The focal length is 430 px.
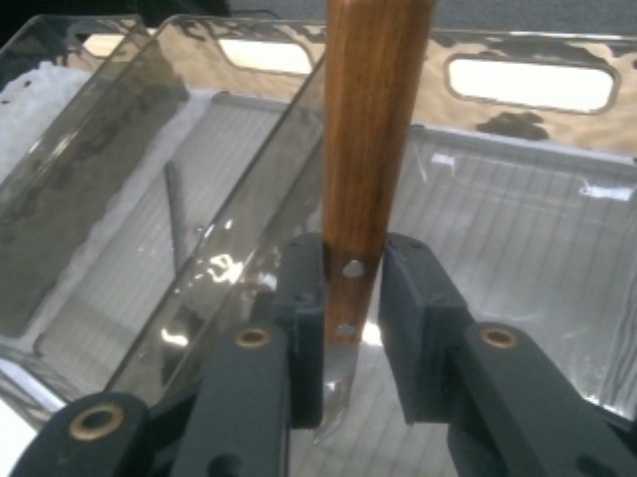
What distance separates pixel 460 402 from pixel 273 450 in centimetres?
3.8

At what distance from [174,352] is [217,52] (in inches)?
9.41

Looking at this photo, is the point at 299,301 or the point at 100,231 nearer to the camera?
the point at 299,301

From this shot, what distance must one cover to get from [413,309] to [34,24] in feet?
1.590

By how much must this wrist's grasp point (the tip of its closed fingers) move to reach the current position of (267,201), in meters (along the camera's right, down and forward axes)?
(-0.036, -0.027, 0.129)

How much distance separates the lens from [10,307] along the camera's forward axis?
0.946 feet

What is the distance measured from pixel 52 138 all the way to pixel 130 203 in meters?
0.071

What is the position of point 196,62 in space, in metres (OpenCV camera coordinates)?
(-0.102, -0.147, 0.359)

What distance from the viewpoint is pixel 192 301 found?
211 mm

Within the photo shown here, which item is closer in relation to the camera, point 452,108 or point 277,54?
point 452,108

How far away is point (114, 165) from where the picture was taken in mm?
334

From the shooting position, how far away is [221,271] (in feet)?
0.731

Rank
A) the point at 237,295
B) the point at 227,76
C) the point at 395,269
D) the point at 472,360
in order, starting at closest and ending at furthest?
the point at 472,360
the point at 395,269
the point at 237,295
the point at 227,76

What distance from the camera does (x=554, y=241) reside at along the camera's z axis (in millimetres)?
237

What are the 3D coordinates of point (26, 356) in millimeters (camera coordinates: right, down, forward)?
(-195, 79, 285)

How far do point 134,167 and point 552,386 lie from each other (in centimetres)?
35.0

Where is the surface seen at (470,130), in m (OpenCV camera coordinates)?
(0.100, -0.071, 0.284)

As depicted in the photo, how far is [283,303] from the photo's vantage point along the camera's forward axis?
0.076 m

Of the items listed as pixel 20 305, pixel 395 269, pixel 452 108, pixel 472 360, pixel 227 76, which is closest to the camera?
pixel 472 360

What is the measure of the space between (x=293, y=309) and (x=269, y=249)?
0.132 metres

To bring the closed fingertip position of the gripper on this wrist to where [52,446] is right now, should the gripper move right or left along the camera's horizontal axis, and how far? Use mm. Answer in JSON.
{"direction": "left", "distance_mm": 40}

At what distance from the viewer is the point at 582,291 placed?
8.58 inches

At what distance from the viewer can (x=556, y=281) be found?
0.225 meters

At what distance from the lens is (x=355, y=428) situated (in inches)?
8.48

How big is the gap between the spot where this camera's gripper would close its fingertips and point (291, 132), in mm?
148

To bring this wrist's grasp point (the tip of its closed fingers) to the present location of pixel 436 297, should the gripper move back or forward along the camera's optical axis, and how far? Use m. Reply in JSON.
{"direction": "back", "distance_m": 0.037}

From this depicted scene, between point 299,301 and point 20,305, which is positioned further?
point 20,305
